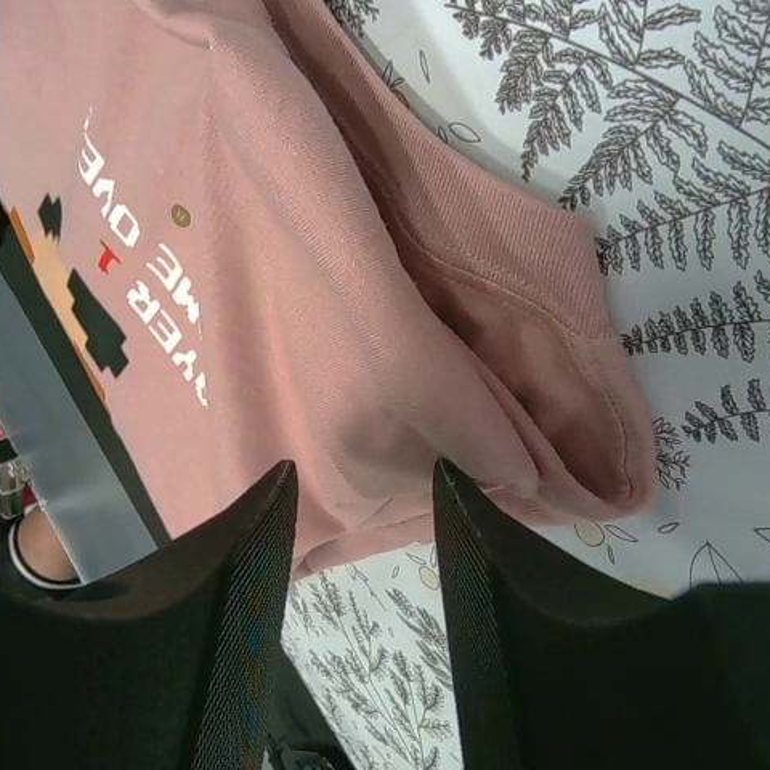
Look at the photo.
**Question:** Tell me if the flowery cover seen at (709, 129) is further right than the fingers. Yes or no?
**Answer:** yes

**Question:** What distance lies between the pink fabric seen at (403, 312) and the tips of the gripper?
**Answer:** approximately 40 mm

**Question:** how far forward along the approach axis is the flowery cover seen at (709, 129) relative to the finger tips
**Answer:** approximately 22 mm

